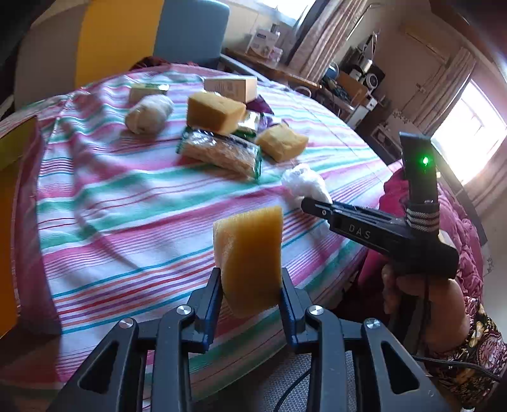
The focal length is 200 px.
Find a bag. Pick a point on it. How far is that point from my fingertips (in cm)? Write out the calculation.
Where the fingertips would meet: at (248, 272), depth ~ 13.1 cm
Bag: at (304, 184), depth ~ 21.8 cm
Ahead = object depth - fingertip depth = 21.8 - 13.1 = 8.7 cm
Right of the fingertips ~ 6.5 cm
Down from the fingertips ~ -7.8 cm
Straight-line distance = sqrt(ahead**2 + right**2 + down**2) = sqrt(8.7**2 + 6.5**2 + (-7.8)**2) = 13.4 cm
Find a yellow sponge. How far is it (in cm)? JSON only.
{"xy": [250, 257], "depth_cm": 9.0}
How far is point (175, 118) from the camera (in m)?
0.268
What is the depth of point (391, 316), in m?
0.139
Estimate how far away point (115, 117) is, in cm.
20.8
